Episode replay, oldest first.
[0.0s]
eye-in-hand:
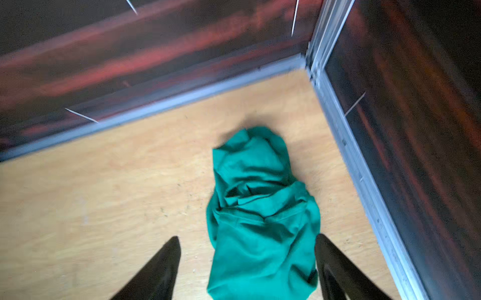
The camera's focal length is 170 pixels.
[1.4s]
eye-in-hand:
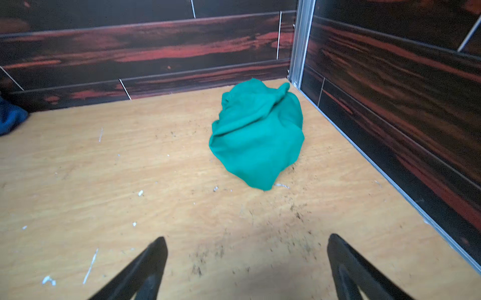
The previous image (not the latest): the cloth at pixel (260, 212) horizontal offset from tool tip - Right by 0.03 metres.
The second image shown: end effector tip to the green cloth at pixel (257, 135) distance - 0.16 metres.
